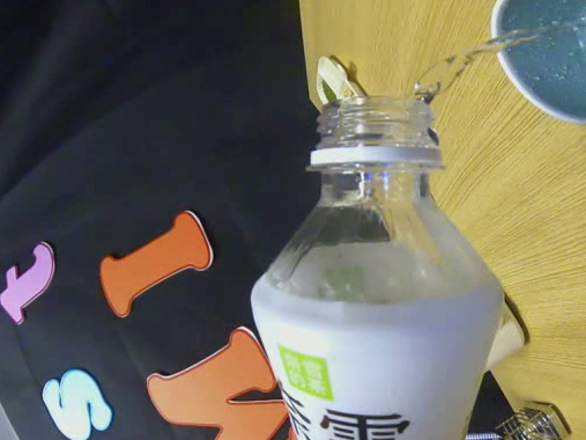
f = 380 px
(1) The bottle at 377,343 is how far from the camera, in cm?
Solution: 6.4 cm
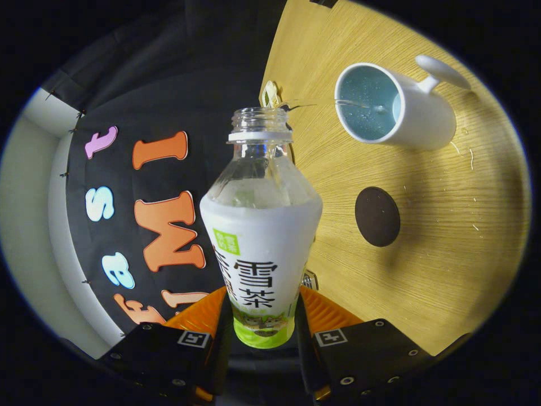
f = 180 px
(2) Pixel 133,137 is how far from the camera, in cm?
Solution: 70.2 cm
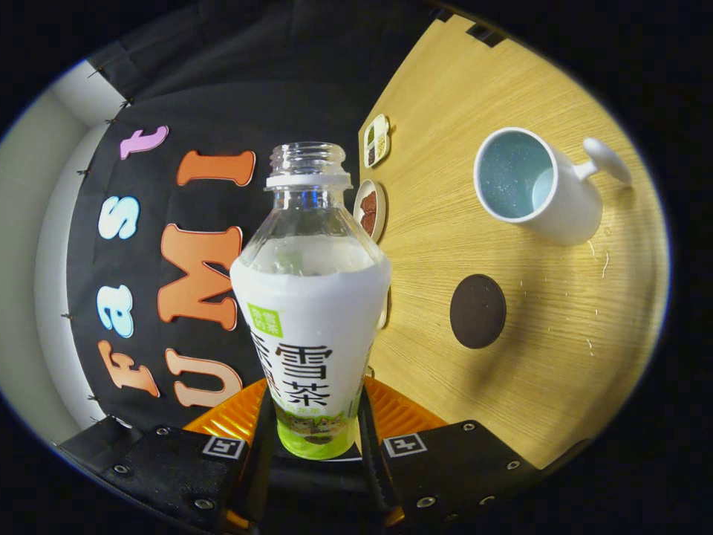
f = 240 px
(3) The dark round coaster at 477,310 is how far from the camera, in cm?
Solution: 27.5 cm
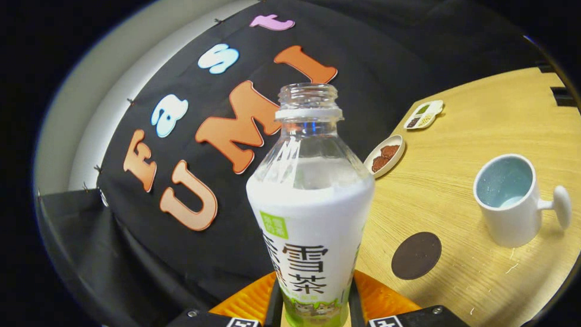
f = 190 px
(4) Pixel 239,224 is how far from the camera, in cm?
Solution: 78.1 cm
